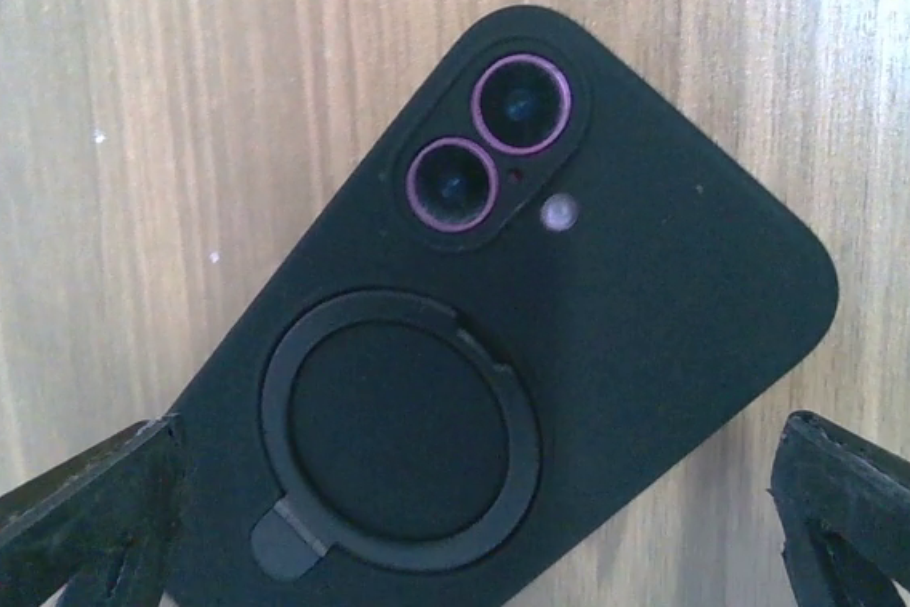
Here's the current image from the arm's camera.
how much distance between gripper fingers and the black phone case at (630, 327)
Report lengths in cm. Roughly 3 cm.
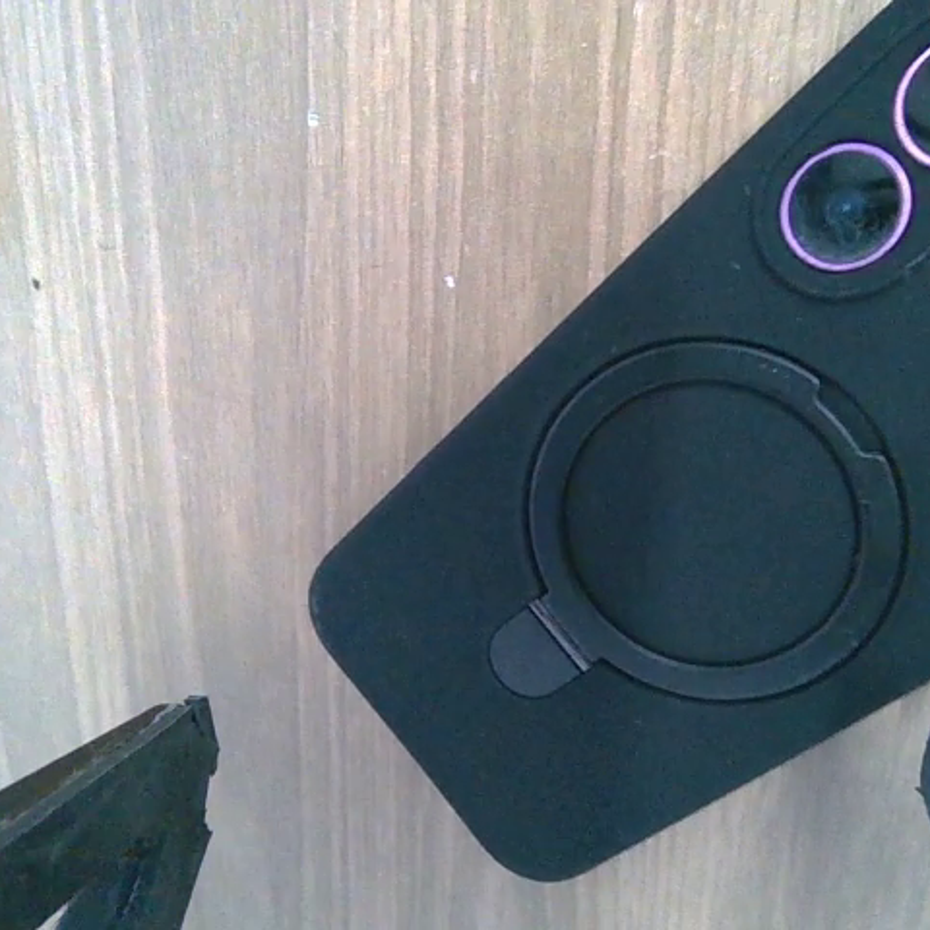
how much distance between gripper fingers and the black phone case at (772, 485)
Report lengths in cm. Roughly 5 cm.
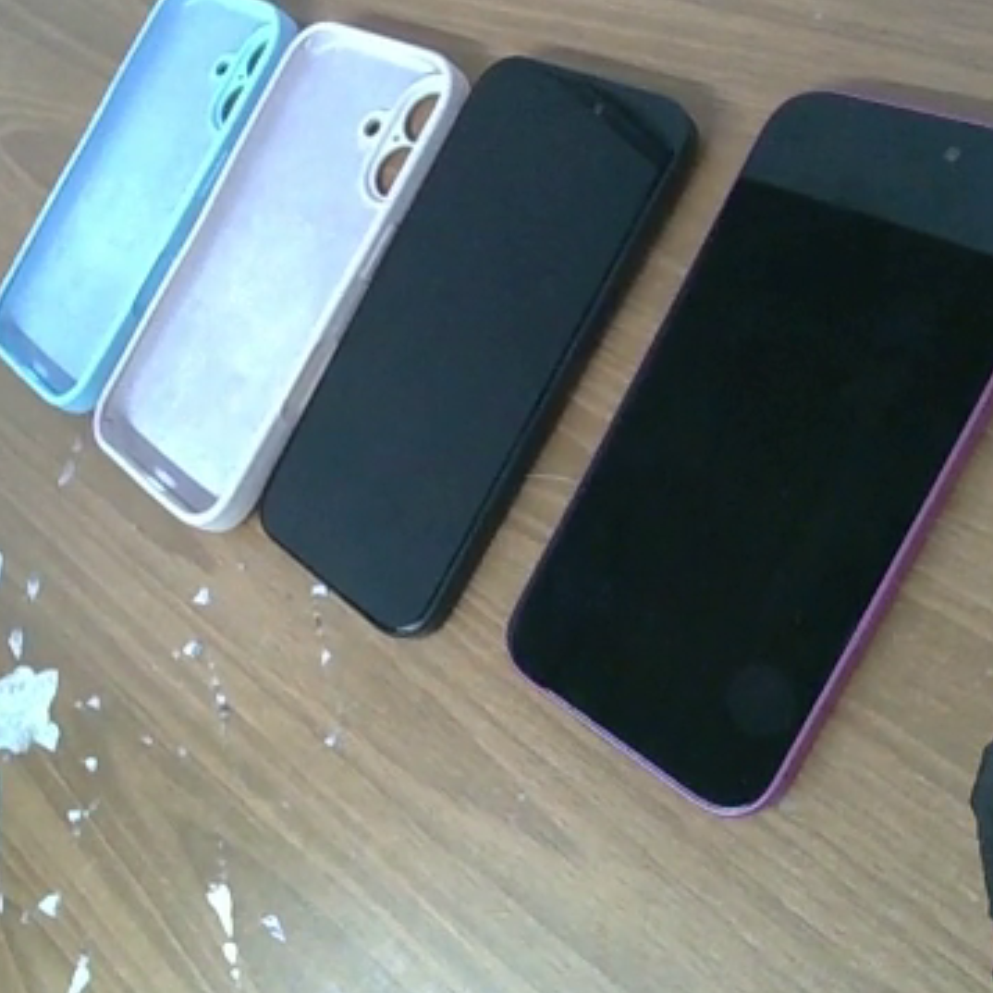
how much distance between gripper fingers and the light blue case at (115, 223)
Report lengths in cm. Roughly 33 cm.
